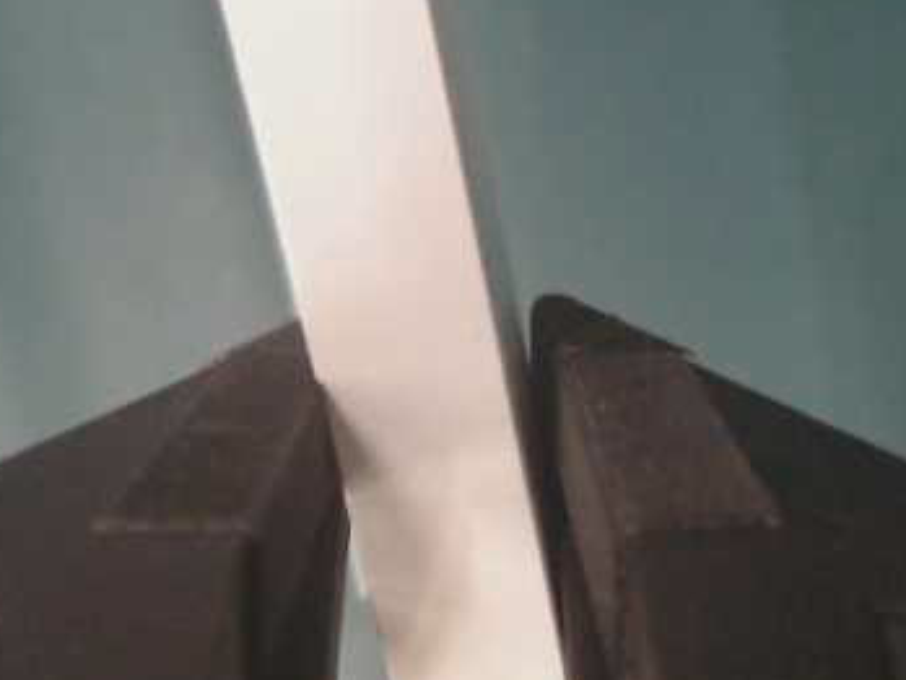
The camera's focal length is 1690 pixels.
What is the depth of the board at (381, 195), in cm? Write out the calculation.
Actual span ≈ 1.5 cm
Edge pixels: (274, 218), (465, 178)
Span in pixels = √((465 − 274)² + (218 − 178)²) = 195 px
Distance = focal length × actual span / span in pixels = 1690 × 1.5 / 195 = 13.0 cm
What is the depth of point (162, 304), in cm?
39.6
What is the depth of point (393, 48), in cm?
12.3
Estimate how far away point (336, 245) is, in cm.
12.8
